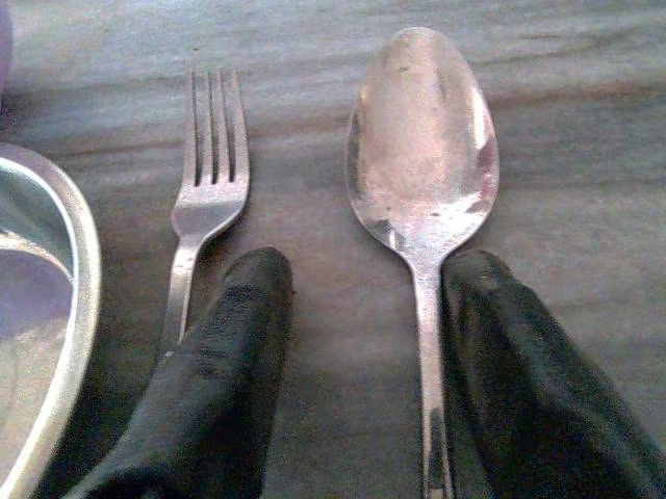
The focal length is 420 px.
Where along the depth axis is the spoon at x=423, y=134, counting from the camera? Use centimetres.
11.3 cm
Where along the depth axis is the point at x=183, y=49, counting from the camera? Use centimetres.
16.4 cm
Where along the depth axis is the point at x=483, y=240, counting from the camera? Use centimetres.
10.3 cm
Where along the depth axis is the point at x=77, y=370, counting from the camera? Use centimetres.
6.7 cm
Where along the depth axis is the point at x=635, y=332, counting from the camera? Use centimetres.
8.5 cm
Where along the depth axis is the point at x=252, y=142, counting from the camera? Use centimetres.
12.9 cm
